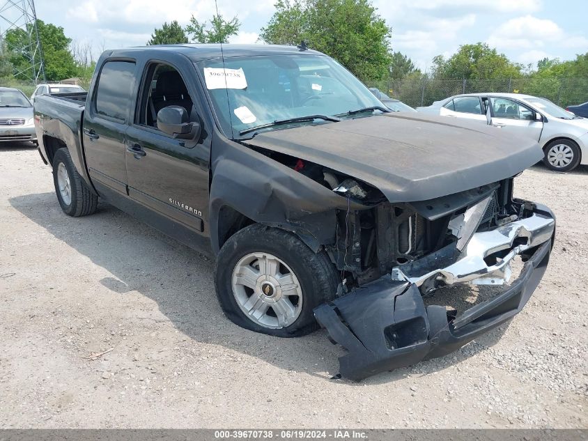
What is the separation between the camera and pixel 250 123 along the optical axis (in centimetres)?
384

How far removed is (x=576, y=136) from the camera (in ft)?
32.6

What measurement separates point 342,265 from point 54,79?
207ft

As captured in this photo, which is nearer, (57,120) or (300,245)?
(300,245)

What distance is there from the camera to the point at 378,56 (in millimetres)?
34777

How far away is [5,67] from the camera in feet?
151

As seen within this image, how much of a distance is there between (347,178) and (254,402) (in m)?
1.43

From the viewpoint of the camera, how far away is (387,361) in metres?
2.94

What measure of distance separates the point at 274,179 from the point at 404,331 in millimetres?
1208

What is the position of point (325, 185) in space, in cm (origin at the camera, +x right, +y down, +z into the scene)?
(20, -22, 327)

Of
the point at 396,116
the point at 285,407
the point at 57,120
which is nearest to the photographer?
the point at 285,407

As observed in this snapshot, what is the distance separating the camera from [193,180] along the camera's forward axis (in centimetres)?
396

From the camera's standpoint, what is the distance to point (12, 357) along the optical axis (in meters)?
3.50

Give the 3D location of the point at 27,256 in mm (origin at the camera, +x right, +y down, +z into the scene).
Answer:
(-2763, 376, 5377)

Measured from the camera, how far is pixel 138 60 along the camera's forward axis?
4681 millimetres

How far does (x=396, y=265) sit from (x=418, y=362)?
0.61 meters

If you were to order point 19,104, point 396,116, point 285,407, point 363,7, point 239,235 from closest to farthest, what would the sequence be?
1. point 285,407
2. point 239,235
3. point 396,116
4. point 19,104
5. point 363,7

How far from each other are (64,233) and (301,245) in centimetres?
393

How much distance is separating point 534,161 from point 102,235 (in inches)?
180

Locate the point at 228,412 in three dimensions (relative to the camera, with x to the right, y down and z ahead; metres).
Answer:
(-0.37, 1.08, 2.90)

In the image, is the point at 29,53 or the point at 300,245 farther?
the point at 29,53

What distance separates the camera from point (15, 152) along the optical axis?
40.9ft

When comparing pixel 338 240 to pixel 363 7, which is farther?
pixel 363 7
